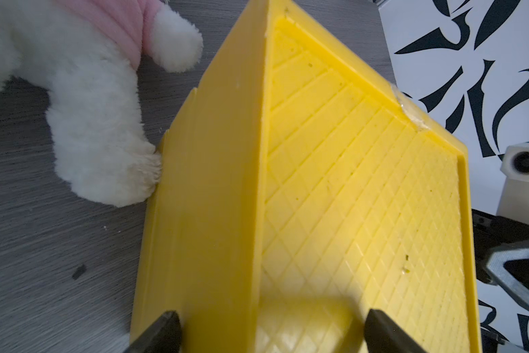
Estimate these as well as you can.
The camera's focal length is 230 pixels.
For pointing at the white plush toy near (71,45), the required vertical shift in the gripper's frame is up.
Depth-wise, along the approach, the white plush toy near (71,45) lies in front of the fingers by 13.2 cm.
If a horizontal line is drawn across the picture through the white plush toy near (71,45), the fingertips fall below it.
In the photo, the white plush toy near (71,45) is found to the left of the gripper.
